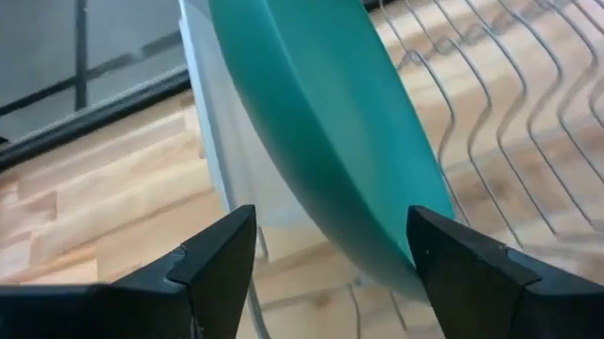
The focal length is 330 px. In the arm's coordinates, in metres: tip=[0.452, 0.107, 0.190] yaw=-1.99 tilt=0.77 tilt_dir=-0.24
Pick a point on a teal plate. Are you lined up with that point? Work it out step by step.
Teal plate: pixel (319, 148)
Going straight down, the gripper lands at: (333, 218)
Error right in the image ≈ 0.000 m
Error up in the image ≈ 0.010 m
Image right, in the arm's axes = (cos(yaw), sin(yaw)) = (cos(-1.99), sin(-1.99)) = (-0.407, -0.913)
Image up, in the arm's axes = (-sin(yaw), cos(yaw)) = (0.913, -0.407)
Move = error right × image right + error up × image up = 0.000 × (-0.407, -0.913) + 0.010 × (0.913, -0.407) = (0.009, -0.004) m
Goal = tip + move = (0.452, 0.107) + (0.009, -0.004) = (0.461, 0.103) m
Length of the move = √(0.009² + (-0.004)²) = 0.010 m
Lined up (within 0.02 m)? 0.010 < 0.02, so yes
